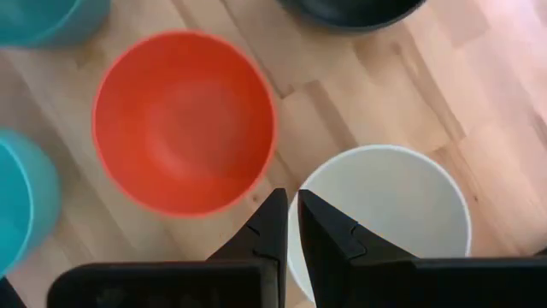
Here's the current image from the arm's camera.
Relative to the end effector, the white bowl @ column 389, row 215 falls on the right.
Relative to where the jaws point in the wrist view, the white bowl @ column 389, row 215 is 105 millimetres down.
For alignment with the red-pink bowl @ column 184, row 121, the direction of travel is left.
